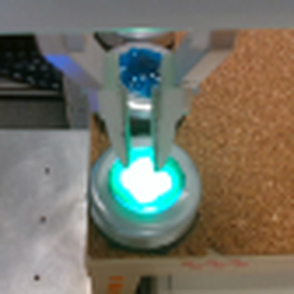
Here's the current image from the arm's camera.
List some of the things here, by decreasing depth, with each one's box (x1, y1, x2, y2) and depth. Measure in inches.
black keyboard: [0, 35, 63, 91], 73.8 in
perforated metal plate: [0, 130, 91, 294], 29.0 in
round glowing lamp: [88, 136, 200, 248], 8.1 in

